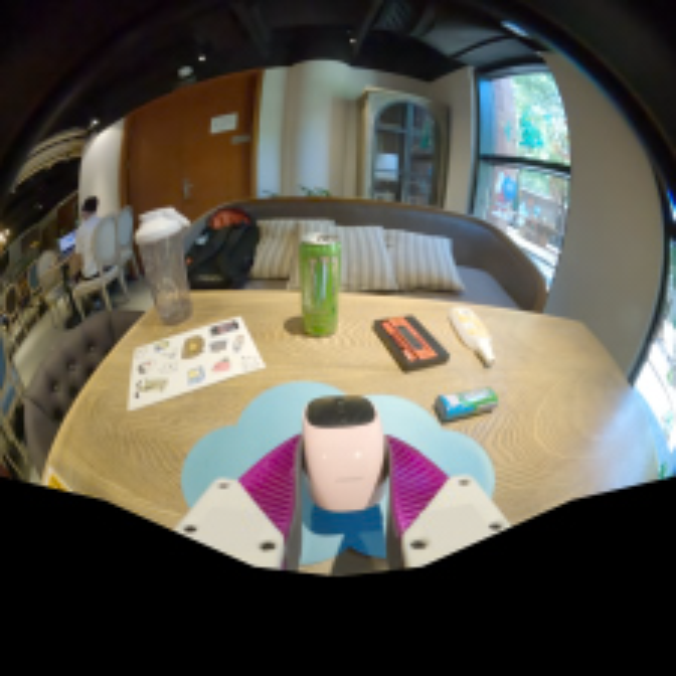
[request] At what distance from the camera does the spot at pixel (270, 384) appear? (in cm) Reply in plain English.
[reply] It's about 32.9 centimeters away.
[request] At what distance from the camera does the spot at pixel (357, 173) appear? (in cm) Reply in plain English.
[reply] It's about 228.2 centimeters away.
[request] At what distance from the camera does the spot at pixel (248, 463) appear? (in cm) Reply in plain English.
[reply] It's about 23.4 centimeters away.
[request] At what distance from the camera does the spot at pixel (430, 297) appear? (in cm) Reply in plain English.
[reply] It's about 104.7 centimeters away.
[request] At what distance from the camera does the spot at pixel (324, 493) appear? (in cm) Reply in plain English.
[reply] It's about 11.9 centimeters away.
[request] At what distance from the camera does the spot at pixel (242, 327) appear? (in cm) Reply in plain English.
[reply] It's about 43.2 centimeters away.
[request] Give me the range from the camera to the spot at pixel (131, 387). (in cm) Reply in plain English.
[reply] It's roughly 29.6 centimeters from the lens.
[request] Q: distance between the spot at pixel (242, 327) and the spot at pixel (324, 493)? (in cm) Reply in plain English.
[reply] Close to 36.2 centimeters.
